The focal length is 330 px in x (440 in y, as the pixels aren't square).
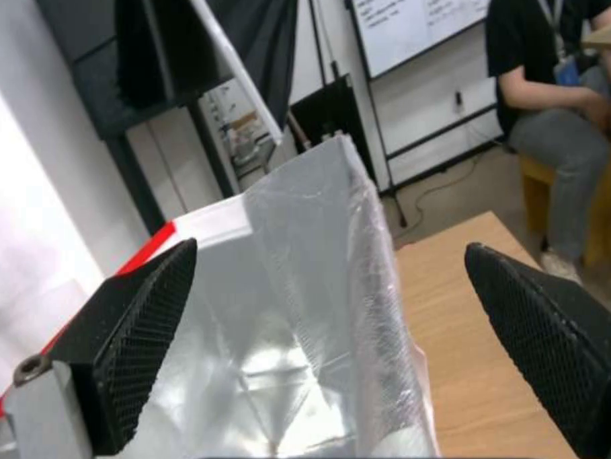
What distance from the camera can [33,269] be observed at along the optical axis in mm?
750

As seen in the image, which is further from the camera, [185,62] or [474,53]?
[474,53]

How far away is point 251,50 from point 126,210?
57.3cm

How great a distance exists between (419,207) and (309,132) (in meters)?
0.951

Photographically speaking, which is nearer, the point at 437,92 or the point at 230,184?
the point at 230,184

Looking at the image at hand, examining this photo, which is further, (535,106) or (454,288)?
(535,106)

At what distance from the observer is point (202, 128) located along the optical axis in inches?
50.24

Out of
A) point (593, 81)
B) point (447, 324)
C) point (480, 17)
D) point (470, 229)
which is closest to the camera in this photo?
point (447, 324)

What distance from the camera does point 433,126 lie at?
262.6 centimetres

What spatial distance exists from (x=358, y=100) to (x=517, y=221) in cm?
124.4

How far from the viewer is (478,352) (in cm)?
41.7

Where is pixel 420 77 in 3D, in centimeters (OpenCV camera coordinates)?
(88.5, -87.8, 250.9)

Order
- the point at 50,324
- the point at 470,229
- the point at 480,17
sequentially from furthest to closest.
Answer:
the point at 480,17, the point at 50,324, the point at 470,229

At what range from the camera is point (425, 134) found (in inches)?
104.27

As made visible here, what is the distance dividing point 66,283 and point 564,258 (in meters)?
1.738

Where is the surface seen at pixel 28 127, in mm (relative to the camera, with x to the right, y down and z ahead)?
(-596, -165, 688)

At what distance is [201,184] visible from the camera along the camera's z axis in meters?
1.205

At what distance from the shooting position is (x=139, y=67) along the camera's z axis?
0.825 metres

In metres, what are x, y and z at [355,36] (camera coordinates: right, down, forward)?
(0.335, -0.973, 2.190)

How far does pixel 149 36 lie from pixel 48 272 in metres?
0.505

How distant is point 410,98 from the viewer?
2566 mm

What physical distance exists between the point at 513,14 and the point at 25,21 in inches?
62.90

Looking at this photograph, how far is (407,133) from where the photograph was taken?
104.60 inches
